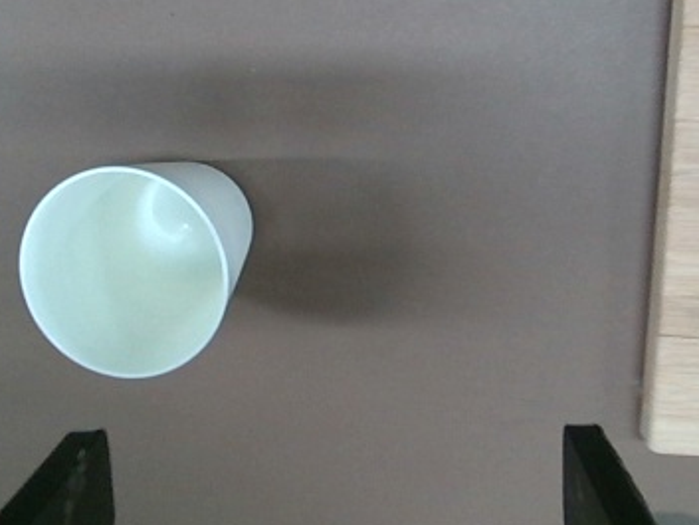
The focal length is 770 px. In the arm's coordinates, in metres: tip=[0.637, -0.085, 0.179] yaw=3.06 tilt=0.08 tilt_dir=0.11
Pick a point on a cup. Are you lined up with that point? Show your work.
Cup: at (133, 250)
Spot straight below the gripper: (388, 241)
Error right in the picture ~ -0.109 m
Error up in the picture ~ 0.000 m
Picture right, in the arm's axes = (cos(yaw), sin(yaw)) = (cos(3.06), sin(3.06)) = (-0.997, 0.082)
Picture up, in the arm's axes = (-sin(yaw), cos(yaw)) = (-0.082, -0.997)
Move = error right * picture right + error up * picture up = -0.109 * (-0.997, 0.082) + 0.000 * (-0.082, -0.997) = (0.109, -0.009) m
Goal = tip + move = (0.637, -0.085) + (0.109, -0.009) = (0.746, -0.094) m
Distance to move = sqrt(0.109**2 + (-0.009)**2) = 0.109 m
Lined up (within 0.02 m)? 0.109 >= 0.02, so no
